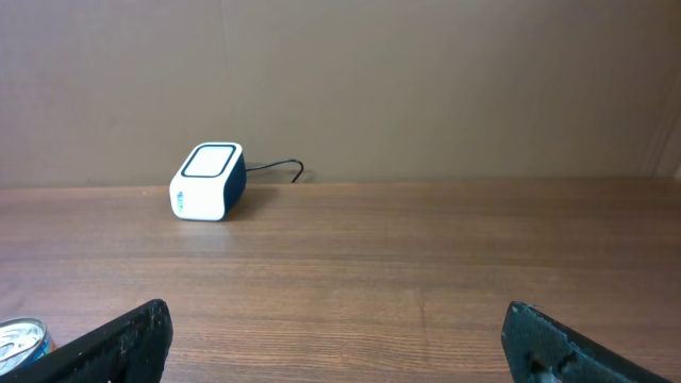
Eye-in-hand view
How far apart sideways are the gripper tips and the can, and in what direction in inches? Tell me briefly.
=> Something like 10.3 inches to the left.
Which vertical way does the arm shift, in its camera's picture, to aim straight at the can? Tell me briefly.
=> Should be down.
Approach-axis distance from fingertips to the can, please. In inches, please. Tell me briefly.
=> 5.3 inches ahead.
